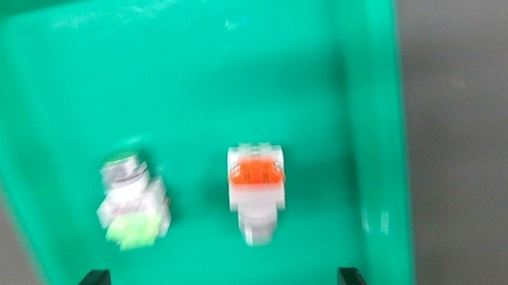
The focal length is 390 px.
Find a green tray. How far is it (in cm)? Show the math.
Pixel: (228, 35)
Opposite edges: (5, 203), (403, 111)
Size in pixels = √((403 − 5)² + (203 − 111)²) = 408 px
Physical size ≈ 26.9 cm
Distance from the camera = focal length × physical size ÷ size in pixels = 390 × 26.9 ÷ 408 = 25.7 cm
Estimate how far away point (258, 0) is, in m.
0.244
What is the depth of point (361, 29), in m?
0.230
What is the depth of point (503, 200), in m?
0.295
